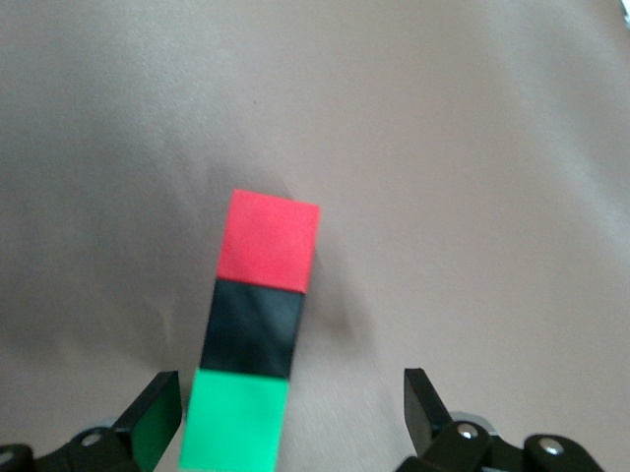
Point <270, 243> sits 5.5 in from the camera.
Between point <609, 385> and the red cube at <267, 240>, the greater distance from the camera belongs to point <609, 385>.
The depth at point <212, 168> is 7.1 in.
Point <506, 54> lies at roughly 8.7 in from the camera.
Going straight from point <609, 385> to the red cube at <267, 240> covers 8.5 in.
By my estimate, point <333, 81> is 7.8 in from the camera.
